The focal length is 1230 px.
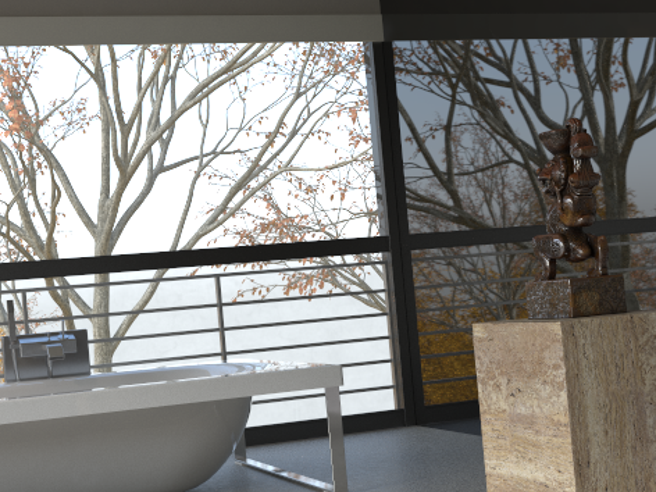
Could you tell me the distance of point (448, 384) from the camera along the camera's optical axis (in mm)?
6549

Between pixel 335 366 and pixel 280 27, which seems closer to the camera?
pixel 335 366

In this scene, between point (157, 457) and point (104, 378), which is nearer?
point (157, 457)

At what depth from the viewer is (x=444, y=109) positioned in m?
6.39

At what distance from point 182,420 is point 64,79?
13.3ft

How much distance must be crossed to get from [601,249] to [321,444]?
168 inches

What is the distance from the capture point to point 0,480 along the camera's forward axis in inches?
180

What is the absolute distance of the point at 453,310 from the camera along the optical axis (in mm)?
6435

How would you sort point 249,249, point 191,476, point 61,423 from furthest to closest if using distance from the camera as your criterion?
1. point 249,249
2. point 191,476
3. point 61,423

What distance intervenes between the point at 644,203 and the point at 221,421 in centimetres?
187

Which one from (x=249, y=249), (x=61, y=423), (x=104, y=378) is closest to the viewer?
(x=61, y=423)

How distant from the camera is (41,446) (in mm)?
4576

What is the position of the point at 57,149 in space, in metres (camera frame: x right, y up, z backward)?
(-1.79, 0.64, -8.09)

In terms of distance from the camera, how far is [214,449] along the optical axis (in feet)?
16.2

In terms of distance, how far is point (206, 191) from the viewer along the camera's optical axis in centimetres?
843

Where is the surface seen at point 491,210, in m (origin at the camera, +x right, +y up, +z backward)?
(0.79, 0.17, -6.00)

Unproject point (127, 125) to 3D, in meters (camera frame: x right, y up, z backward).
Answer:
(-2.99, 1.79, -18.28)

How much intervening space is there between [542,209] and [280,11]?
2.08m

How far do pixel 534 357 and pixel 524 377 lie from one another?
0.18 ft

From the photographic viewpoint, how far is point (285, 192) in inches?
346

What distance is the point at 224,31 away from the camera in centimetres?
667

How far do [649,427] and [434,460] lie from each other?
334 centimetres

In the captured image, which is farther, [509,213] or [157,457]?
[509,213]
